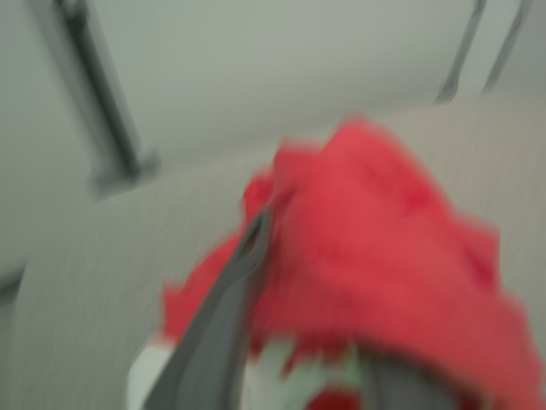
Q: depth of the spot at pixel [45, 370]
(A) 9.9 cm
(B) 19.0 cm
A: (B) 19.0 cm
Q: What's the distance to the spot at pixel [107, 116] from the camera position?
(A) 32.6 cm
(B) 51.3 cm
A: (B) 51.3 cm
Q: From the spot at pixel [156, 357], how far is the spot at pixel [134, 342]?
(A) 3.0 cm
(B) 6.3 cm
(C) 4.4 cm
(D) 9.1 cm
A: (B) 6.3 cm
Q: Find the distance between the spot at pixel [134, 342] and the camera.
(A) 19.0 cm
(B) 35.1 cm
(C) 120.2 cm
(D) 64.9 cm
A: (A) 19.0 cm
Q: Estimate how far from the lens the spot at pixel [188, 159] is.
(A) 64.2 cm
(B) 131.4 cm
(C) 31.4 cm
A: (A) 64.2 cm
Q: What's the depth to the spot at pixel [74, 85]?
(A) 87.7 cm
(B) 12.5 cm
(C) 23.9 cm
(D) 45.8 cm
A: (D) 45.8 cm
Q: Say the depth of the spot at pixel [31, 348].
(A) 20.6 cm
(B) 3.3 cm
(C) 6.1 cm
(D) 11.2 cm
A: (A) 20.6 cm
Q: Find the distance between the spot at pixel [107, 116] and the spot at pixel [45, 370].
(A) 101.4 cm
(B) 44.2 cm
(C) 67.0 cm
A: (B) 44.2 cm
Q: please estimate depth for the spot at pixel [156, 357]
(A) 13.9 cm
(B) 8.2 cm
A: (A) 13.9 cm
